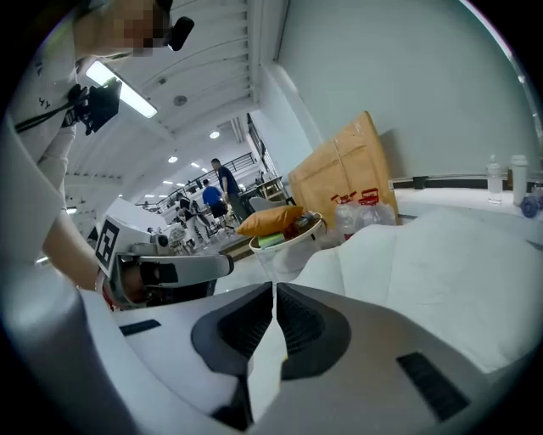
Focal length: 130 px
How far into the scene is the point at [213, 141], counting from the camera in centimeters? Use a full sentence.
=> The estimated depth of the point at [213, 141] from the camera is 411.0 cm.
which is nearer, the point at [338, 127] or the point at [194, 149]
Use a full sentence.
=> The point at [338, 127] and the point at [194, 149] differ in depth, and the closer of them is the point at [338, 127].
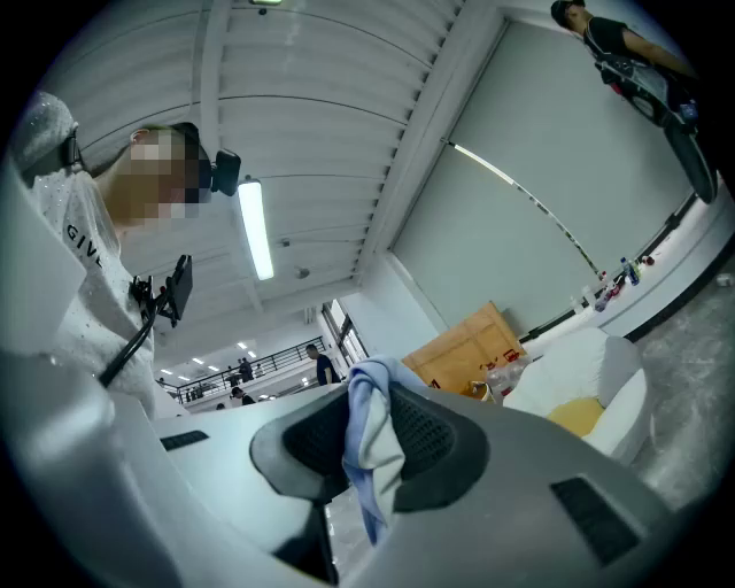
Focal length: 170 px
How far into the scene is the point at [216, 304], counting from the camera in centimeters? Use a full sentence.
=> The estimated depth of the point at [216, 304] from the camera is 218.7 cm.
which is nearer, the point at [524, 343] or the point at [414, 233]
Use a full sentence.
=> The point at [524, 343] and the point at [414, 233] differ in depth, and the closer of them is the point at [524, 343].
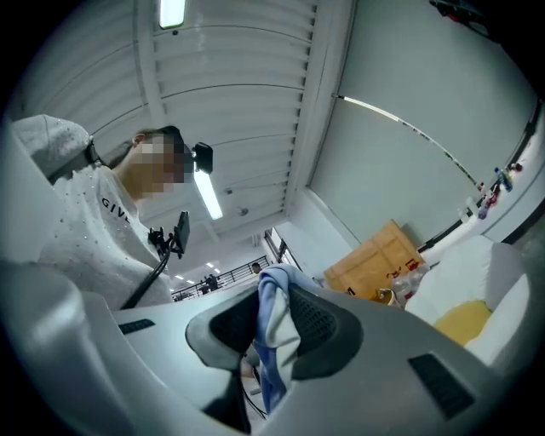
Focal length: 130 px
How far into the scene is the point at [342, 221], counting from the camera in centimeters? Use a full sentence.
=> The estimated depth of the point at [342, 221] from the camera is 224.6 cm.
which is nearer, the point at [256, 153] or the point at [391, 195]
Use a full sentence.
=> The point at [256, 153] and the point at [391, 195] differ in depth, and the closer of them is the point at [391, 195].
